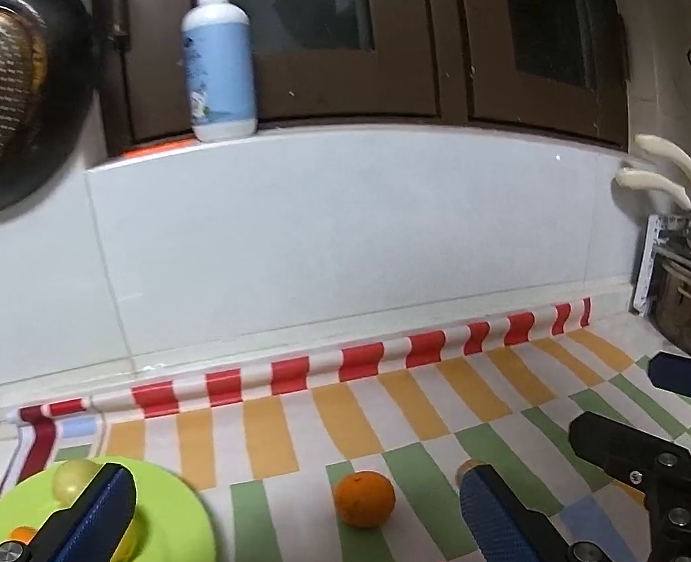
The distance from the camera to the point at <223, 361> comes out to 378 mm.
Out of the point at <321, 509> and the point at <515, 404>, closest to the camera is the point at <321, 509>.
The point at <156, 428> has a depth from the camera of 341 mm.
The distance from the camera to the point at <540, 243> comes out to 471 mm.
